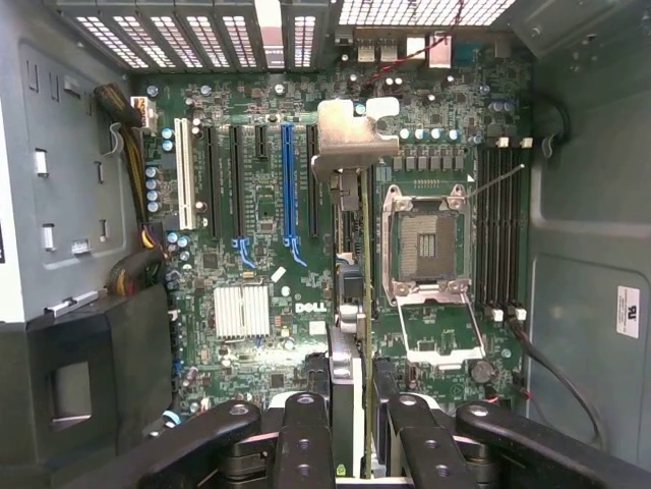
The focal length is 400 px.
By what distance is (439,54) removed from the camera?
298 millimetres

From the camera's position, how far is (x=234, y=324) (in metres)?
0.334

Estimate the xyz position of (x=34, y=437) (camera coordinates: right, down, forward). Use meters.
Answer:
(-0.141, 0.091, 0.193)

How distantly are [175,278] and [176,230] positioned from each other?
0.040m

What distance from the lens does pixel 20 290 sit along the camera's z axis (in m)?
0.185

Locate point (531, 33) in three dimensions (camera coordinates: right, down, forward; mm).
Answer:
(141, -147, 269)

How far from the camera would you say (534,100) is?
1.089 ft

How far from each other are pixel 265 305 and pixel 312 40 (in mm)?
202

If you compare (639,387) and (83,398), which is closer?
(83,398)

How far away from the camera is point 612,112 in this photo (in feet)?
0.831

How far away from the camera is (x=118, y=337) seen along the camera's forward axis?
0.228 metres

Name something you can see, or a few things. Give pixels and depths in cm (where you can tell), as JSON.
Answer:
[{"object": "gpu", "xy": [349, 306]}, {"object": "motherboard", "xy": [263, 256], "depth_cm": 33.3}]

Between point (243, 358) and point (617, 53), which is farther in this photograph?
point (243, 358)

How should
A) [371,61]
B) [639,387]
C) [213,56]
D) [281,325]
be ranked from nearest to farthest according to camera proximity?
[639,387]
[213,56]
[371,61]
[281,325]

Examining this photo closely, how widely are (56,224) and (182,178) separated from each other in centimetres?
11.1

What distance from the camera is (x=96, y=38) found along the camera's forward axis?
0.245 meters

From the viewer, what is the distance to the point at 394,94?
0.325m

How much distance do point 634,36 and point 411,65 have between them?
0.140 m
